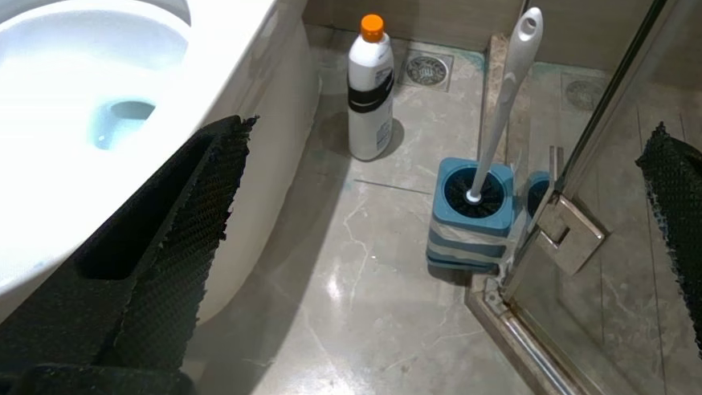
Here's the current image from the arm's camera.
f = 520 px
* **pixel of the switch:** Switch not found.
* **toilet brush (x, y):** (506,91)
